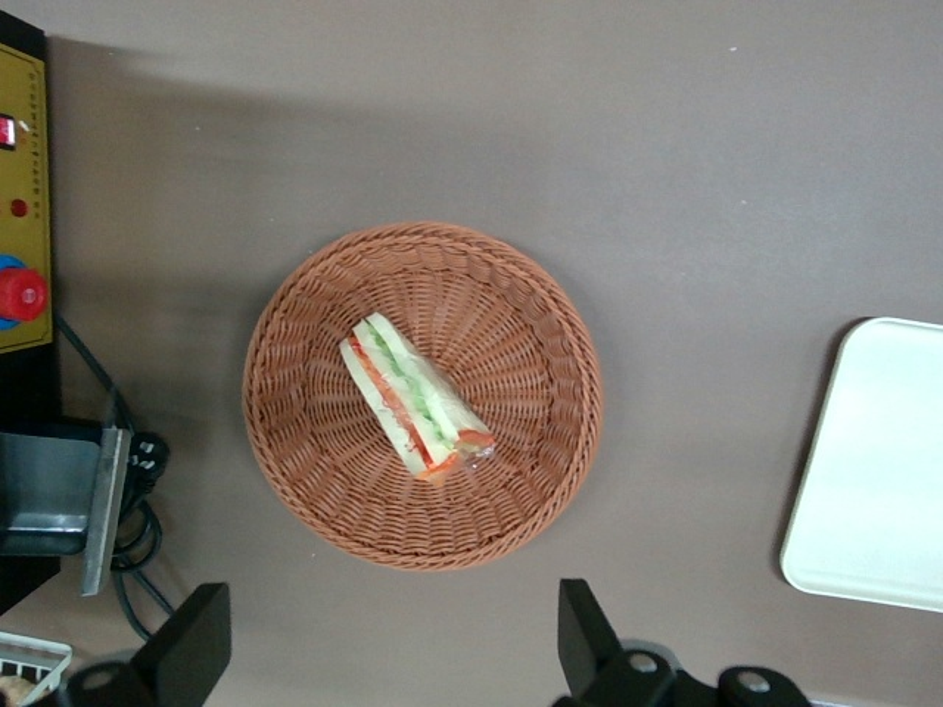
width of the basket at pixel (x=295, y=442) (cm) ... 29
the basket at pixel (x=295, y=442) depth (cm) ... 50
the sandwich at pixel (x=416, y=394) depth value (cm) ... 42
